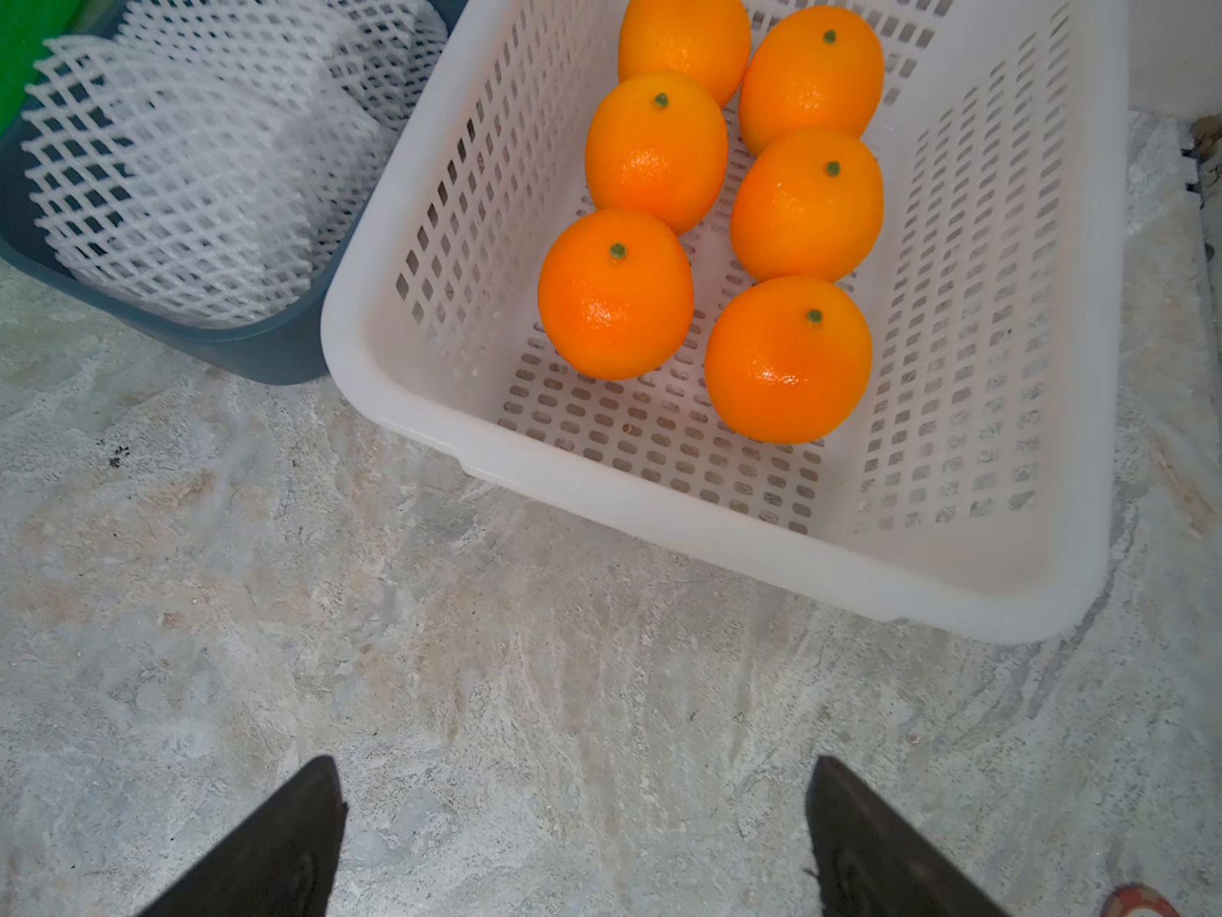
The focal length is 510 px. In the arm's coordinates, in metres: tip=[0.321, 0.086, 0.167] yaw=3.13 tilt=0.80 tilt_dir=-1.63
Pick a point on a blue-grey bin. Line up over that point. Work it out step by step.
Blue-grey bin: pixel (237, 354)
Where the gripper would land: (550, 717)
Error right in the image ≈ -0.145 m
Error up in the image ≈ 0.142 m
Image right, in the arm's axes = (cos(yaw), sin(yaw)) = (cos(3.13), sin(3.13)) = (-1.000, 0.012)
Image up, in the arm's axes = (-sin(yaw), cos(yaw)) = (-0.012, -1.000)
Move = error right × image right + error up × image up = -0.145 × (-1.000, 0.012) + 0.142 × (-0.012, -1.000) = (0.143, -0.144) m
Target = tip + move = (0.321, 0.086) + (0.143, -0.144) = (0.464, -0.058) m
Distance to move = √(0.143² + (-0.144)²) = 0.203 m
Lined up before moving (within 0.02 m)? 0.203 ≥ 0.02, so no
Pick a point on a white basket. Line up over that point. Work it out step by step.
White basket: pixel (729, 539)
Where the gripper would land: (550, 717)
Error right in the image ≈ 0.053 m
Error up in the image ≈ 0.056 m
Image right, in the arm's axes = (cos(yaw), sin(yaw)) = (cos(3.13), sin(3.13)) = (-1.000, 0.012)
Image up, in the arm's axes = (-sin(yaw), cos(yaw)) = (-0.012, -1.000)
Move = error right × image right + error up × image up = 0.053 × (-1.000, 0.012) + 0.056 × (-0.012, -1.000) = (-0.054, -0.055) m
Target = tip + move = (0.321, 0.086) + (-0.054, -0.055) = (0.267, 0.031) m
Distance to move = √((-0.054)² + (-0.055)²) = 0.077 m
Lined up before moving (within 0.02 m)? 0.077 ≥ 0.02, so no
